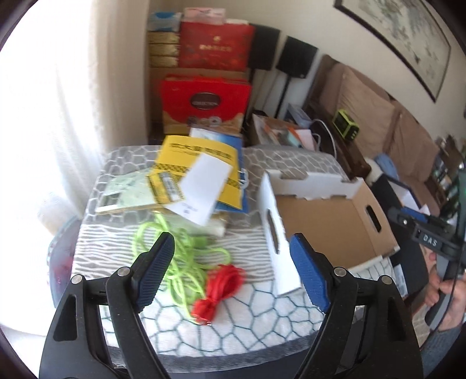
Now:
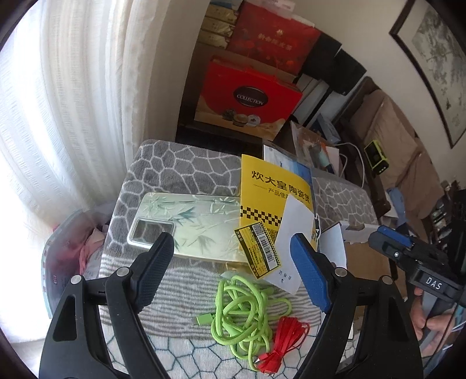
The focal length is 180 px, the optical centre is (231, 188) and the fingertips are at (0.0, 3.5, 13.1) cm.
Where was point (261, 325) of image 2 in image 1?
[193, 269]
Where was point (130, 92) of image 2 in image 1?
[95, 116]
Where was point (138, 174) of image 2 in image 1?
[106, 170]
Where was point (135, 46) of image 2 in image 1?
[90, 84]
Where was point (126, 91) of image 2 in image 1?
[92, 116]
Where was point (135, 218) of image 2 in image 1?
[102, 195]
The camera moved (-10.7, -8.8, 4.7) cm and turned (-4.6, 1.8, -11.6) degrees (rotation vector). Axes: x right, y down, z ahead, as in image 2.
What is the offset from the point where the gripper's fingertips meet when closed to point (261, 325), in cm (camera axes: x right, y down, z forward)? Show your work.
Match in image 1: (193, 269)
Lens distortion: too large to triangulate
Estimated depth ≈ 15.0 cm
Right of the camera ≈ 3.2 cm
Down from the camera ≈ 14.7 cm
From the fingertips = (right, down, depth) − fingertips = (3.2, 14.7, 15.0) − (0.0, 3.5, 13.1) = (3.2, 11.2, 1.9) cm
Between the fingers? no
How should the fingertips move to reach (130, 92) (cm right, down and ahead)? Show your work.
Match in image 1: (95, 116)
Lens distortion: too large to triangulate
Estimated depth ≈ 20.4 cm
Right of the camera ≈ -14.6 cm
Down from the camera ≈ -13.8 cm
From the fingertips = (right, down, depth) − fingertips = (-14.6, -13.8, 20.4) − (0.0, 3.5, 13.1) = (-14.6, -17.3, 7.3) cm
Between the fingers? no
